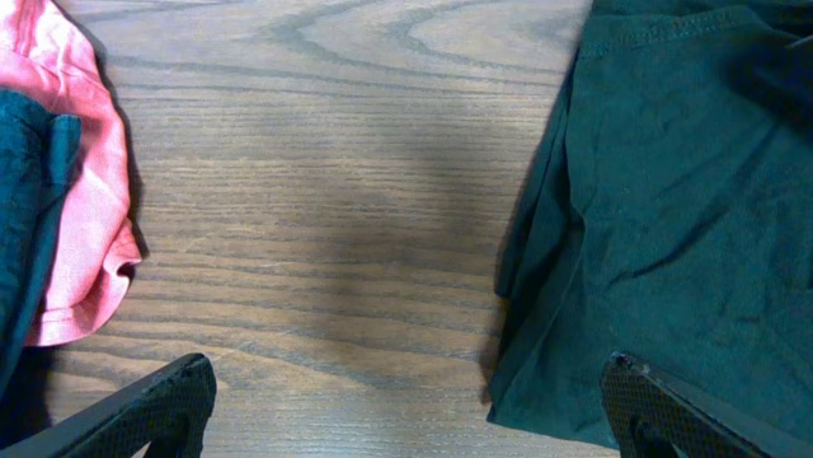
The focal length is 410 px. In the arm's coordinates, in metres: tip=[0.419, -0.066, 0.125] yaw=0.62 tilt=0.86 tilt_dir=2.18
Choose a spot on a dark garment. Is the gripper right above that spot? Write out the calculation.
Dark garment: pixel (656, 269)
Spot straight below the gripper: (405, 394)
Error right in the image: about 0.145 m
Error up in the image: about 0.069 m
Image right, in the arm's axes = (cos(yaw), sin(yaw)) = (cos(0.62), sin(0.62)) = (0.814, 0.581)
Image up, in the arm's axes = (-sin(yaw), cos(yaw)) = (-0.581, 0.814)
Move = error right * image right + error up * image up = 0.145 * (0.814, 0.581) + 0.069 * (-0.581, 0.814) = (0.078, 0.140) m
Goal = tip + move = (0.419, -0.066) + (0.078, 0.140) = (0.497, 0.074) m
Distance to move = sqrt(0.078^2 + 0.140^2) = 0.160 m
Lined up (within 0.02 m)? 0.160 >= 0.02, so no
